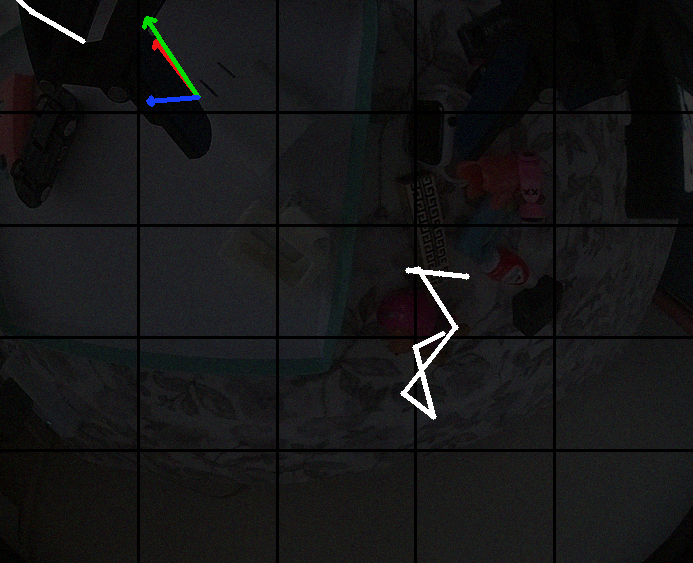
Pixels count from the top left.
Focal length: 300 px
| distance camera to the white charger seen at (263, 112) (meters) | 0.112 |
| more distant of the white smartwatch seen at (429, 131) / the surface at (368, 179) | surface at (368, 179) |
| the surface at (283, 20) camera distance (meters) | 0.110 |
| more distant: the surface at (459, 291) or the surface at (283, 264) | surface at (459, 291) |
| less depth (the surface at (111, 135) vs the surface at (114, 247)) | surface at (111, 135) |
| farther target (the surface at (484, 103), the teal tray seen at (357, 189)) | teal tray seen at (357, 189) |
